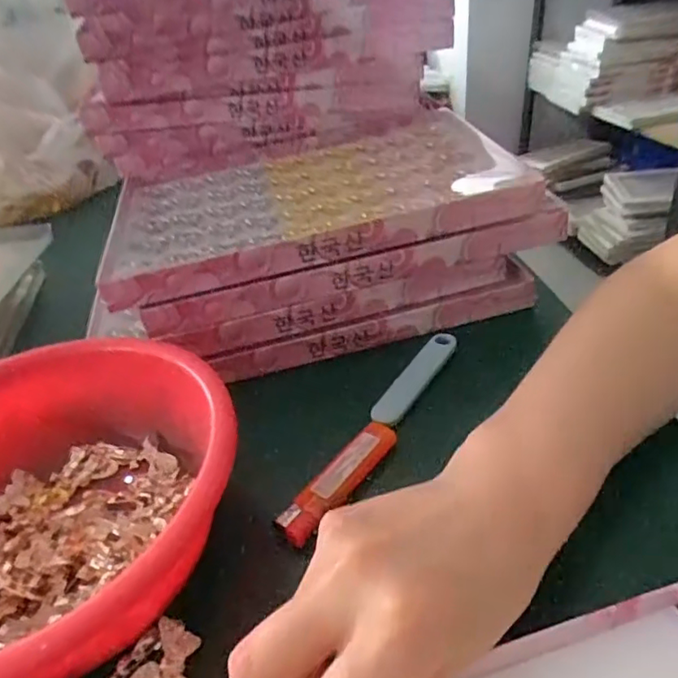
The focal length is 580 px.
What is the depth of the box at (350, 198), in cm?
44.3
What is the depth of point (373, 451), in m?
0.33
